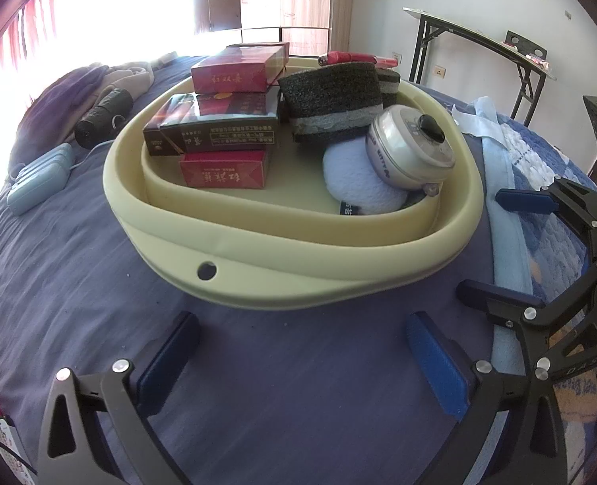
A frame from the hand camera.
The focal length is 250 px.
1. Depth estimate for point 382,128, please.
4 inches
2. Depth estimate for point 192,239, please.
4 inches
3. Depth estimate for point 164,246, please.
4 inches
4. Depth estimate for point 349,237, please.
4 inches
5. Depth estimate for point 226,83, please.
5 inches
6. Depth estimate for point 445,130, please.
7 inches
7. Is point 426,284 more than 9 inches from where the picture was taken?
no
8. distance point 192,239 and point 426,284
5 inches
